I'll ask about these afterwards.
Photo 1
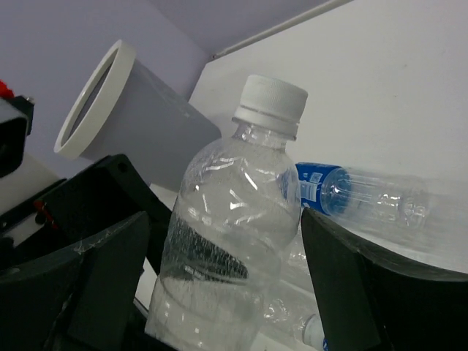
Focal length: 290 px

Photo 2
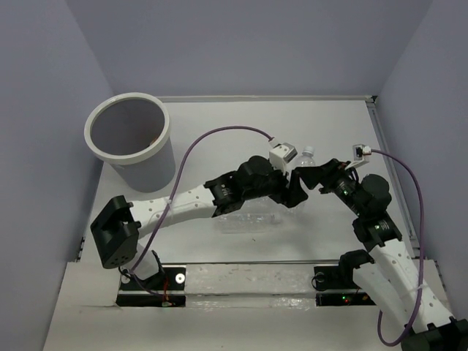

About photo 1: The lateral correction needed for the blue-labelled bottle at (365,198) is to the right.
